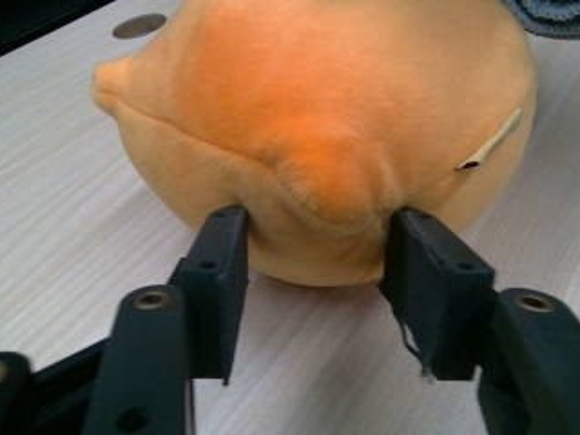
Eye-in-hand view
the plush toy at pixel (307, 109) observed depth: 10.6 centimeters
lens-to-spot at pixel (142, 22) distance: 36.3 centimeters
3D dist the spot at pixel (323, 153) to the plush toy at pixel (307, 109): 1.3 centimeters
d(the spot at pixel (87, 231), the spot at pixel (24, 22)): 118.1 centimeters
the spot at pixel (323, 153) camera depth: 10.3 centimeters
nearer the camera, the spot at pixel (87, 231) or the spot at pixel (38, 178): the spot at pixel (87, 231)
farther from viewpoint the spot at pixel (174, 71) vs the spot at pixel (256, 374): the spot at pixel (256, 374)
the spot at pixel (38, 178) distance from the spot at pixel (142, 22): 21.3 centimeters
